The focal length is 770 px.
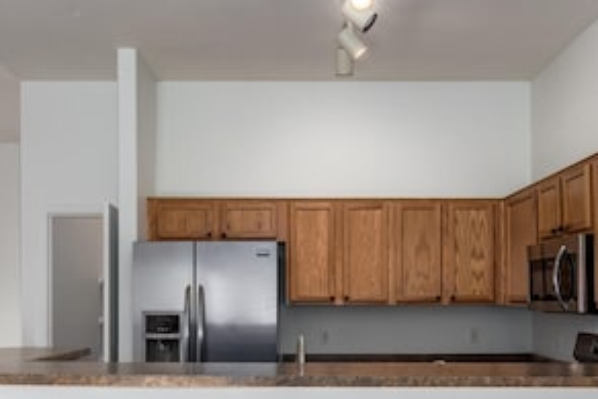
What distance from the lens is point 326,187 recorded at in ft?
18.2

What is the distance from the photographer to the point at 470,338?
5.61 metres

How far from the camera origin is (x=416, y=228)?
17.2ft

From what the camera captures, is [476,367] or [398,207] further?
[398,207]

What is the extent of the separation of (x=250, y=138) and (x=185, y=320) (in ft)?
5.07

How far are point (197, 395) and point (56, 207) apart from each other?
3.54m

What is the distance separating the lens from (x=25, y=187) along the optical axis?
219 inches

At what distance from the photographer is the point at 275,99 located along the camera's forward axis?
5.64 m

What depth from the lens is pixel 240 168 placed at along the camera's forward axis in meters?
5.56

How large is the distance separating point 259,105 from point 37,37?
157 centimetres

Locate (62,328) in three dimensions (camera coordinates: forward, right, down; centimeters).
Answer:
(566, -174, 95)

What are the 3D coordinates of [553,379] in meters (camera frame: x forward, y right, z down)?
(2.08, 0.70, 0.49)

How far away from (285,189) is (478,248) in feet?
4.61

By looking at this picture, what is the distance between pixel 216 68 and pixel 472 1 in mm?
1867

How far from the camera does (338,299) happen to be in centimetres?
517

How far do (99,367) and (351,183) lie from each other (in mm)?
3408

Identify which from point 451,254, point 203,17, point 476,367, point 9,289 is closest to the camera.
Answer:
point 476,367

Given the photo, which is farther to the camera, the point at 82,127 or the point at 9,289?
the point at 9,289

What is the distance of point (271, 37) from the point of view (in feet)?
15.3

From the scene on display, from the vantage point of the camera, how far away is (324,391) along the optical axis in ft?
7.62

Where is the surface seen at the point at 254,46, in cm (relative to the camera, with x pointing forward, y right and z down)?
(480, -26, -91)

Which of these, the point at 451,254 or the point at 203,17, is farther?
the point at 451,254

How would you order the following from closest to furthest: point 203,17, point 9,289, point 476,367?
point 476,367
point 203,17
point 9,289
